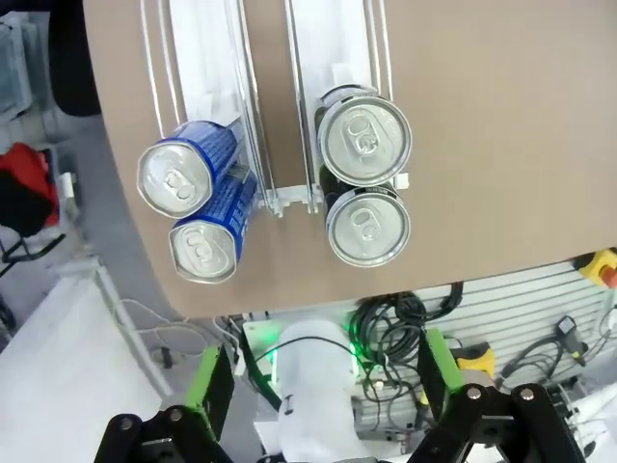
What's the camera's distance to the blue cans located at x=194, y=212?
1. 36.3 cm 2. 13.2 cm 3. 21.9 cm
3
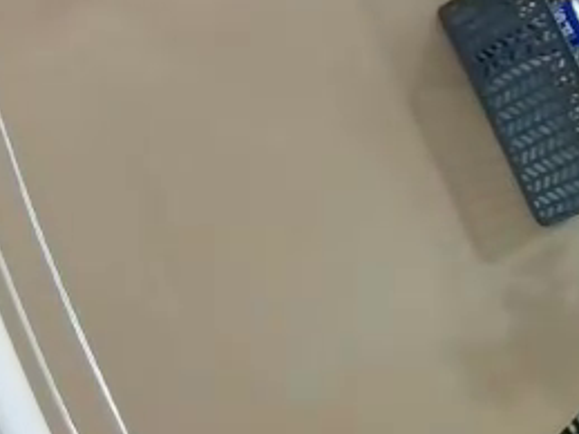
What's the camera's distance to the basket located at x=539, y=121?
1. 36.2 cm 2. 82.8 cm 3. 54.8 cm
2
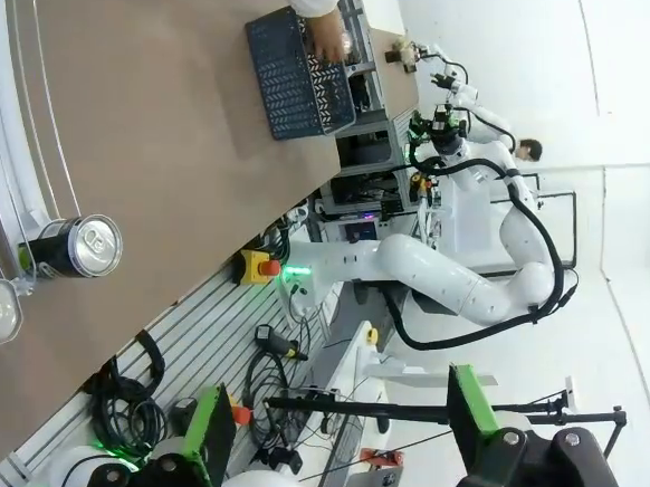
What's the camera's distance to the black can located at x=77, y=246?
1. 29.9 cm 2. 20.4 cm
1
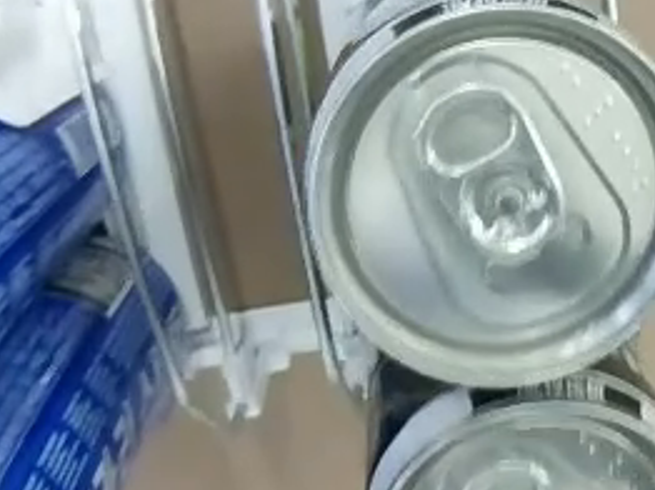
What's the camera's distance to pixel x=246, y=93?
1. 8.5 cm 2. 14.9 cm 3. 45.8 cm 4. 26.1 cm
4
